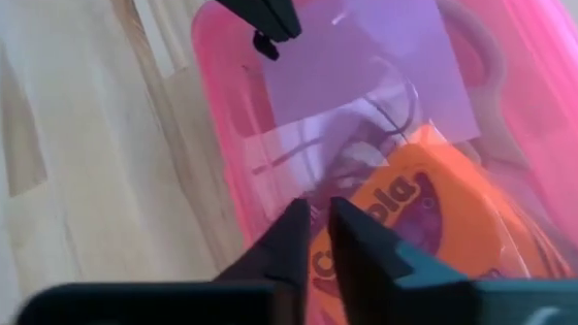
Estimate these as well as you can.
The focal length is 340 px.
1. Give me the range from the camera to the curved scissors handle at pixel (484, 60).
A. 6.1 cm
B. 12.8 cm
B. 12.8 cm
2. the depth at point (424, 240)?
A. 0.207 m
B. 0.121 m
B. 0.121 m
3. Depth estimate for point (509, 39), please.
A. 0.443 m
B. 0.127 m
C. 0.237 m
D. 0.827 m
B. 0.127 m
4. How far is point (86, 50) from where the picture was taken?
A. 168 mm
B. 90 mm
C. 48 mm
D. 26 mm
A. 168 mm
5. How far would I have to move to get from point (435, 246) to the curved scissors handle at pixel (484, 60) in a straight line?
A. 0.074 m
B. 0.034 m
A. 0.074 m
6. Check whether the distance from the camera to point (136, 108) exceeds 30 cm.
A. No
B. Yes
A. No
